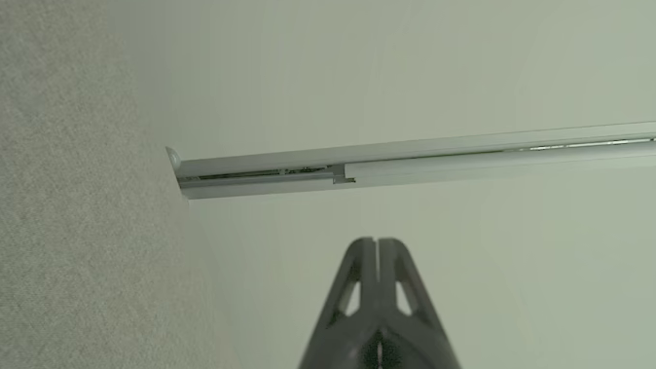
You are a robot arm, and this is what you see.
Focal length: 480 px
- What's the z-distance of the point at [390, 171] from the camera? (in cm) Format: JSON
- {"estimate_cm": 74.8}
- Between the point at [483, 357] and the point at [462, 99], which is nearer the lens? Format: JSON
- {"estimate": "point at [462, 99]"}
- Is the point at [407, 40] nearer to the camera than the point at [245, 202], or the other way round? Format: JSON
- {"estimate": "point at [407, 40]"}
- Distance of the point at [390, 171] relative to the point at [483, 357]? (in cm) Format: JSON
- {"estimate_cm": 44.2}
